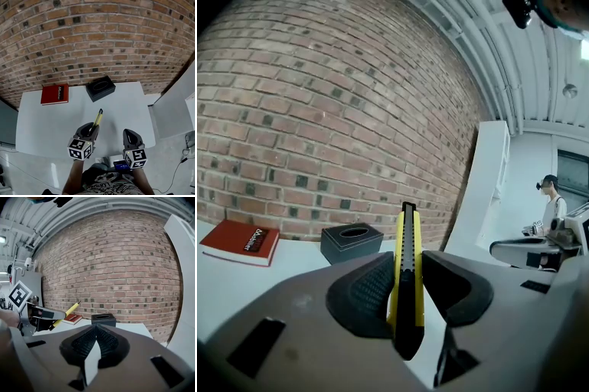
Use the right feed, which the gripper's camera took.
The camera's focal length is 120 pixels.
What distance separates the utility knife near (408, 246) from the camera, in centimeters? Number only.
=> 10.9
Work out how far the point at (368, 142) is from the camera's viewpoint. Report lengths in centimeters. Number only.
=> 44.8
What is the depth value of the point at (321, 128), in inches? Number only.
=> 13.4
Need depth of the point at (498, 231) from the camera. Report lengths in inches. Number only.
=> 46.1
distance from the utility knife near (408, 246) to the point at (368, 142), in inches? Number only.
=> 17.6
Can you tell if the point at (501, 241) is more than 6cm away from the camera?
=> yes
